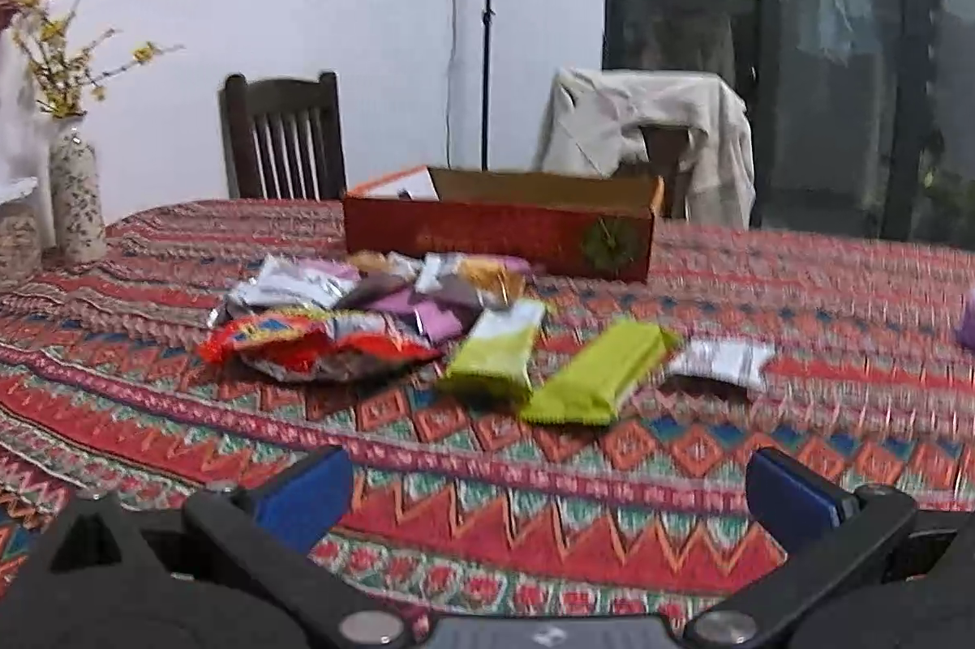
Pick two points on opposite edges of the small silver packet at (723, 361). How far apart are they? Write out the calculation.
Actual span ≈ 5.9 cm
Edge pixels: (680, 352), (765, 371)
Span in the image = √((765 − 680)² + (371 − 352)²) = 87 px
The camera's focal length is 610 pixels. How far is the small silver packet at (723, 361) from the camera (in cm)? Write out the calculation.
Distance from the camera = focal length × actual span / span in the image = 610 × 5.9 / 87 = 41.4 cm
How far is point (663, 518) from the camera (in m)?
0.259
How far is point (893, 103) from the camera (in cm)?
190.8
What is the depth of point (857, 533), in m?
0.074
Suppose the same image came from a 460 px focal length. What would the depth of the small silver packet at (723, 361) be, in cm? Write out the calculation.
Distance from the camera = focal length × actual span / span in the image = 460 × 5.9 / 87 = 31.2 cm
